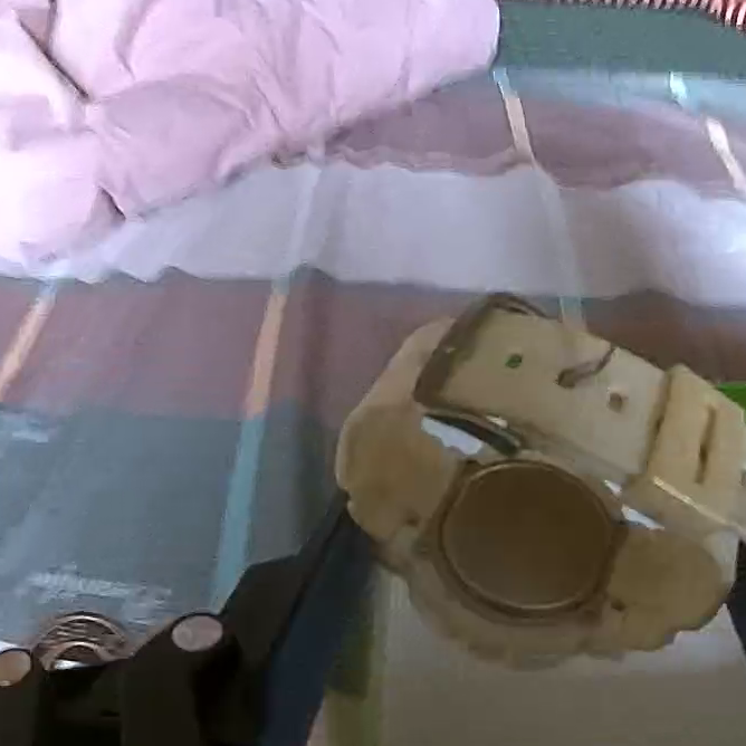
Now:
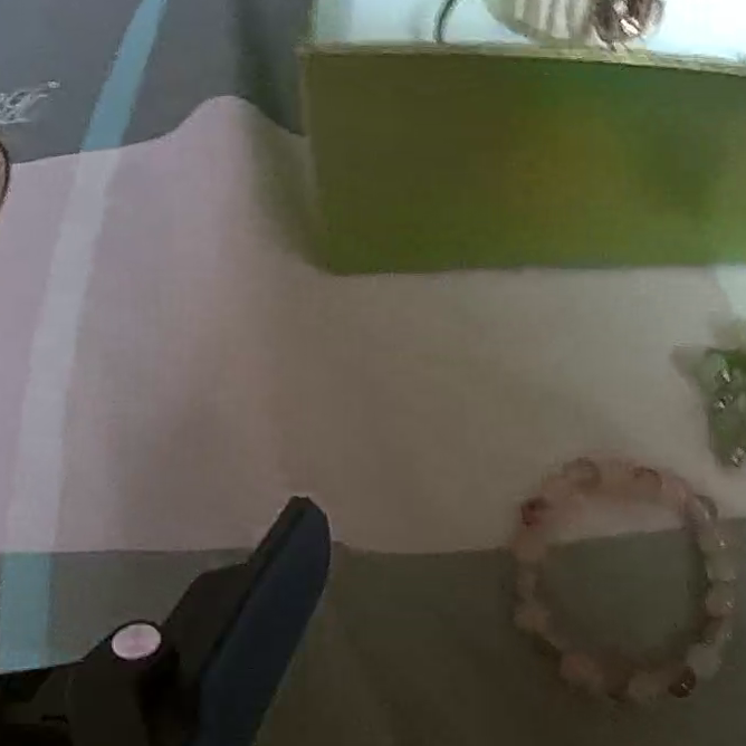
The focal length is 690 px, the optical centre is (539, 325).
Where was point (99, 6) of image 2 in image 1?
[193, 498]
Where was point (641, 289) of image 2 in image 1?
out of view
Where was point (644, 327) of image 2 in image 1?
out of view
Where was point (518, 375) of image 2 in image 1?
out of view
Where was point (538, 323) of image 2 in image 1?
out of view
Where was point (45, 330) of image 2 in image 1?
out of view
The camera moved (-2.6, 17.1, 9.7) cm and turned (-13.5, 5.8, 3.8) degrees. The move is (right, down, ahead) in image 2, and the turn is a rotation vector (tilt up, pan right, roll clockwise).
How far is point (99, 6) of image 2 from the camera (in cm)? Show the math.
Match in image 1: (193, 498)
Lens distortion: too large to triangulate
Depth ≈ 23.3 cm
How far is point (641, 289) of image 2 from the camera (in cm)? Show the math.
Match in image 1: out of view, so can't triangulate
Depth ≈ 19.3 cm
